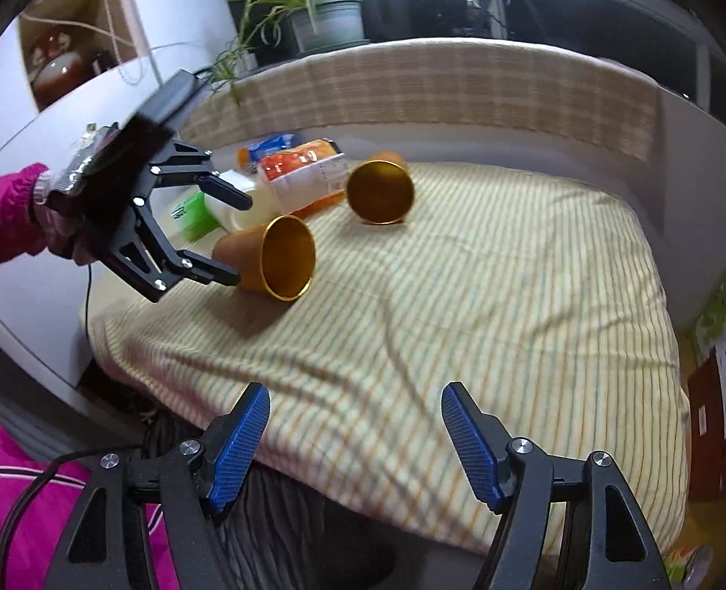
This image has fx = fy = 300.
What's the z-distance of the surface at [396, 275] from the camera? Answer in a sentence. Looking through the camera, the surface at [396, 275] is about 10.2 inches away.
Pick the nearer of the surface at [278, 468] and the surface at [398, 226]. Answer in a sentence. Looking at the surface at [278, 468] and the surface at [398, 226], what sits nearer the lens is the surface at [278, 468].
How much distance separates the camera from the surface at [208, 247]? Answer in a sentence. The surface at [208, 247] lies at roughly 14.5 inches from the camera.
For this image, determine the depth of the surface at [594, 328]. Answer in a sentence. The picture puts the surface at [594, 328] at a depth of 7.0 inches.
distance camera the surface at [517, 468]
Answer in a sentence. Along the camera's viewing axis, the surface at [517, 468] is 2.3 inches out.
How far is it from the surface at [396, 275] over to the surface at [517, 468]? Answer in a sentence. In the real scene, the surface at [396, 275] and the surface at [517, 468] are separated by 8.2 inches, point to point.
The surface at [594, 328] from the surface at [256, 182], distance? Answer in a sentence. The straight-line distance between the surface at [594, 328] and the surface at [256, 182] is 14.8 inches.
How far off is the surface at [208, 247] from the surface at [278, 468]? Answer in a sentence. The straight-line distance between the surface at [278, 468] and the surface at [208, 247] is 12.0 inches.
